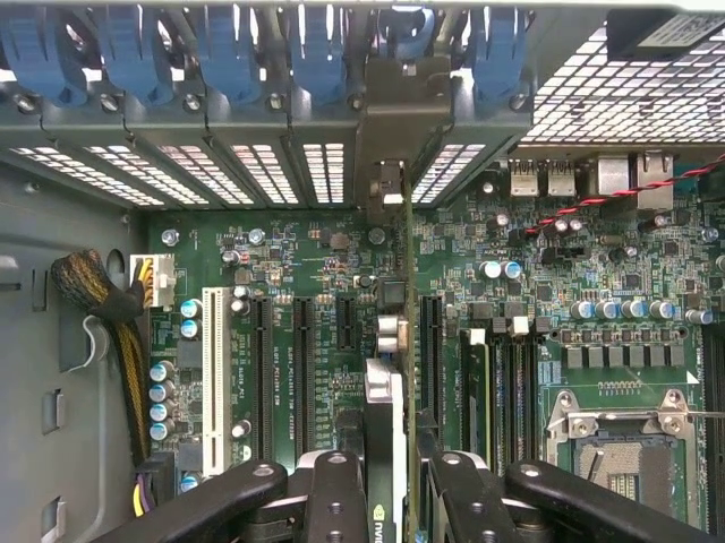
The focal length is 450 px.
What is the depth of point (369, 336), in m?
0.219
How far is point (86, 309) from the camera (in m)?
0.152
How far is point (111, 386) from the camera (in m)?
0.193
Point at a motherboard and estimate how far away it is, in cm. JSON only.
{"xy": [557, 347], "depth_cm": 22.3}
